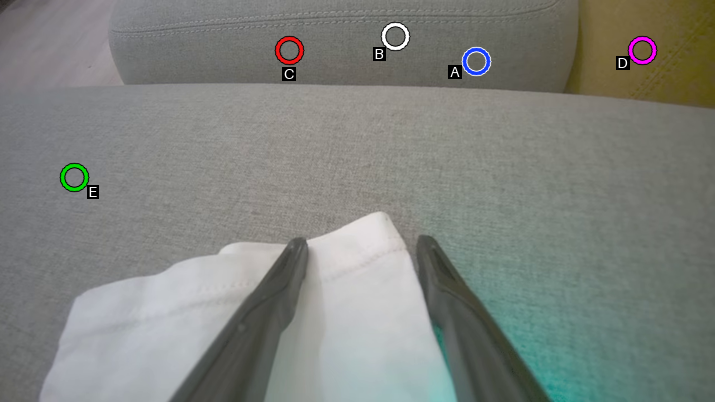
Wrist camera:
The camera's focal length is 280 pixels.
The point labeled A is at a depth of 25.5 centimetres.
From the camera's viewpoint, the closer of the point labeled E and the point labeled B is the point labeled E.
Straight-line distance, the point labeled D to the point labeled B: 22.0 centimetres.
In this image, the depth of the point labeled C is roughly 28.3 centimetres.
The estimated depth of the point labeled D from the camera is 22.7 centimetres.
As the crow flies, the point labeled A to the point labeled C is 18.7 centimetres.
